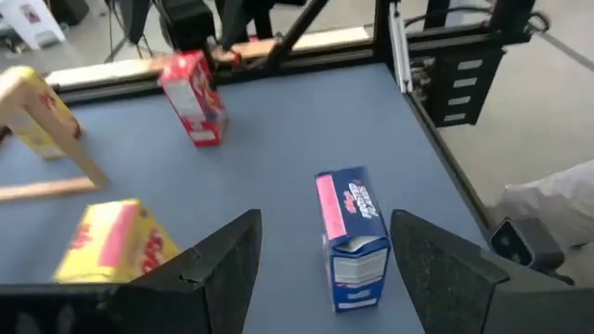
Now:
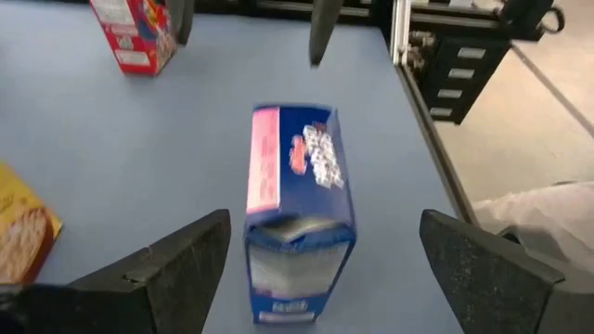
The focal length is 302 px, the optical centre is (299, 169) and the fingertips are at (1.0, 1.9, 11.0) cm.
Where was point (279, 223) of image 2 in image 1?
[347, 242]
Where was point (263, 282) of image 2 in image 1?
[342, 280]
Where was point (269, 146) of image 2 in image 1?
[331, 199]
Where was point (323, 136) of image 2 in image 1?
[361, 189]
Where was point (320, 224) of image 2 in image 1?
[369, 239]
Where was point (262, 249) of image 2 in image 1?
[340, 259]
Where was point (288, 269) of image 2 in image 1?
[356, 269]
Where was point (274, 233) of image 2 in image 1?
[346, 248]
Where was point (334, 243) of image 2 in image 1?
[379, 250]
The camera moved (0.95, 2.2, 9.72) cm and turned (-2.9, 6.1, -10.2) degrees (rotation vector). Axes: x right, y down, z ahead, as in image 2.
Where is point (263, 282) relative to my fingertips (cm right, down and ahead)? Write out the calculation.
Same point in image 1: (342, 280)
Lens distortion: small
Without the rotation = (342, 280) rotated by (2.9, -6.1, 10.2) degrees = (291, 265)
Disparity in x = 291 - 263 = 28 px
Pixels from centre = 291 - 299 = -8 px
Depth = (focal length × move right - pixels from centre × move ahead) / disparity = (302 × 0.95 - (-8) × 9.72) / 28 = (286.9 - (-77.76)) / 28 = 364.66 / 28 = 13.0 cm
Right of the camera = (x - centre x) × depth / focal length = (263 - 299) × 13.0 / 302 = -1.5 cm
Down from the camera = (y - centre y) × depth / focal length = (282 - 169) × 13.0 / 302 = 4.9 cm
Offset = (right, down, depth) - fingertips = (-1.5, 4.9, 13.0) - (1.0, 1.9, 11.0) = (-2.5, 3.0, 2.0) cm
If I closed now, would that point be between the fingertips? no
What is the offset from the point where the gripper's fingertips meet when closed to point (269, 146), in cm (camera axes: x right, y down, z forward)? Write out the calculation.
Same point in image 1: (331, 199)
Lens distortion: small
Without the rotation = (331, 199) rotated by (2.9, -6.1, 10.2) degrees = (294, 186)
Disparity in y = 186 - 146 = 40 px
Pixels from centre = 186 - 169 = 17 px
Depth = (focal length × move down - pixels from centre × move ahead) / disparity = (302 × 2.2 - 17 × 9.72) / 40 = (664.4 - 165.24) / 40 = 499.16 / 40 = 12.5 cm
Right of the camera = (x - centre x) × depth / focal length = (269 - 299) × 12.5 / 302 = -1.2 cm
Down from the camera = (y - centre y) × depth / focal length = (146 - 169) × 12.5 / 302 = -1.0 cm
Offset = (right, down, depth) - fingertips = (-1.2, -1.0, 12.5) - (1.0, 1.9, 11.0) = (-2.2, -2.9, 1.5) cm
If I closed now, would that point be between the fingertips? no
